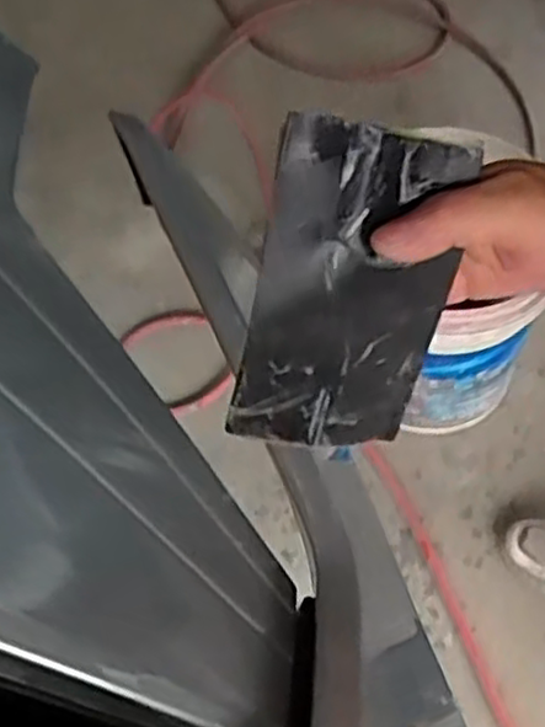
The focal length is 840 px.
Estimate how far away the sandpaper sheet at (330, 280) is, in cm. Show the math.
Opposite edges: (386, 128), (325, 446)
Physical span: about 12.8 cm
Span in the image = sqrt((386 - 325)^2 + (446 - 128)^2) = 324 px
Distance = focal length * physical span / span in the image = 840 * 12.8 / 324 = 33.2 cm
